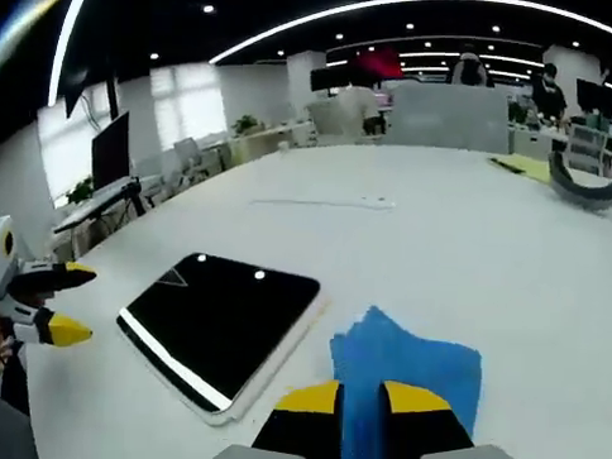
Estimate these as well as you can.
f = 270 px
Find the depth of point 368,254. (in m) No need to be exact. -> 0.29
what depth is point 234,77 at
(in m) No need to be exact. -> 4.75
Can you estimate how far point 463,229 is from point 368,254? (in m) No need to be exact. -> 0.14
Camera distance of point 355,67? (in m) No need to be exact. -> 2.53
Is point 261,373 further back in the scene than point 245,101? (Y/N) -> N
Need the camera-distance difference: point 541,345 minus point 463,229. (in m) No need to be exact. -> -0.17
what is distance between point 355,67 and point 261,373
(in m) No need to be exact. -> 3.09
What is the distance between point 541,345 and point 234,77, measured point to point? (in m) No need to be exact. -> 5.91
